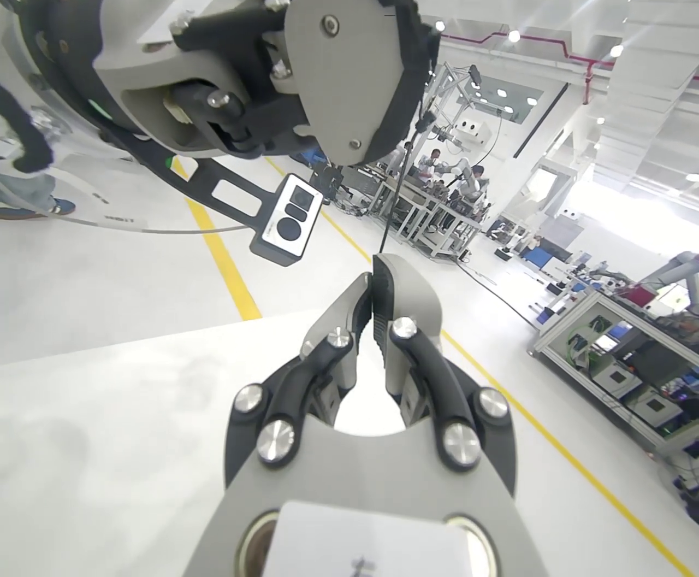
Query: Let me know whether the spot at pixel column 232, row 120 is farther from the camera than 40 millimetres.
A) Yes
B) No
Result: A)
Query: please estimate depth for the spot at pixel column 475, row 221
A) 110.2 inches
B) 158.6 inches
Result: B)
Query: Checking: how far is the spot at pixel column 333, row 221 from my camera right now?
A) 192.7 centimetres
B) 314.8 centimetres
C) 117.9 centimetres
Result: B)
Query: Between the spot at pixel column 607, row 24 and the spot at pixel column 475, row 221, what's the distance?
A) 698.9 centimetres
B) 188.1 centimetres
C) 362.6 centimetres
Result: C)
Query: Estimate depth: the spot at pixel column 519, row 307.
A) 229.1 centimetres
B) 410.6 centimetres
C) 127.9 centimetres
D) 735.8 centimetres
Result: B)
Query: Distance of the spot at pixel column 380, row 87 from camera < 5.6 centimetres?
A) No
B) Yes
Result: A)
